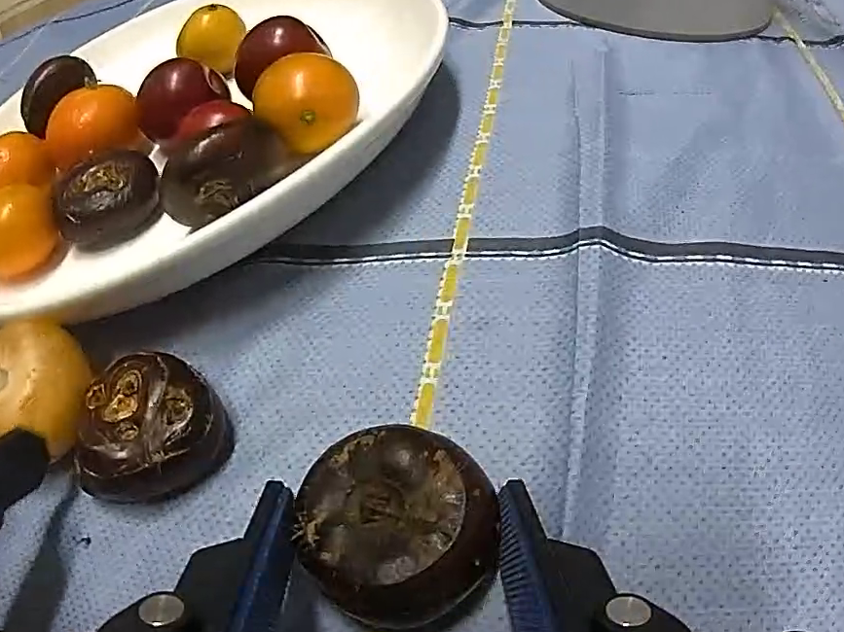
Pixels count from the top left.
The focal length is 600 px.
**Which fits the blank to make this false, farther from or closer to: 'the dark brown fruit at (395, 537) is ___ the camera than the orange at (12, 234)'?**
Farther from.

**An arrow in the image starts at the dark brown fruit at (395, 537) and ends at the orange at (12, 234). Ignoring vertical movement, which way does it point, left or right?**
Left.

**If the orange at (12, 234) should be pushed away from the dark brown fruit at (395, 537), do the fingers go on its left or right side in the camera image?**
Right.

